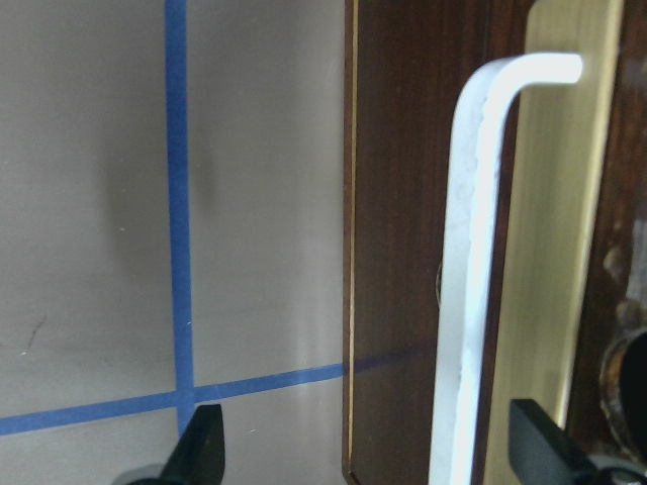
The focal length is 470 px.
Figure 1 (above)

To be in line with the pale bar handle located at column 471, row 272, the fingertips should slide 2.9 centimeters right.
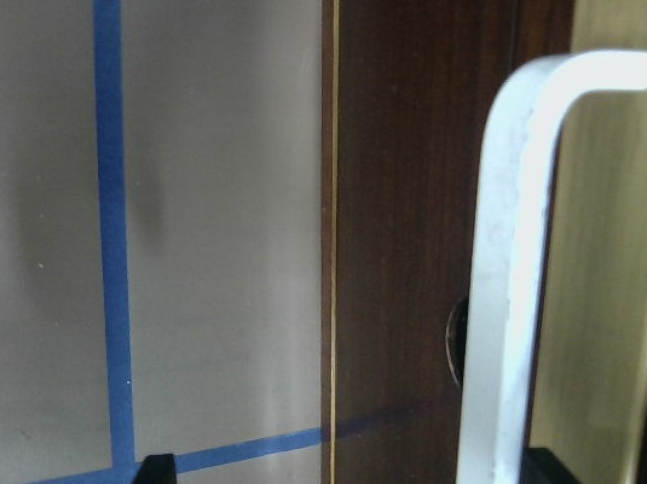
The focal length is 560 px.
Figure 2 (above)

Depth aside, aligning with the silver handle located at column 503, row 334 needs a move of 3.1 centimeters right and 4.6 centimeters up.
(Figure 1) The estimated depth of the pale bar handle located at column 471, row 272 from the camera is 13.2 centimeters.
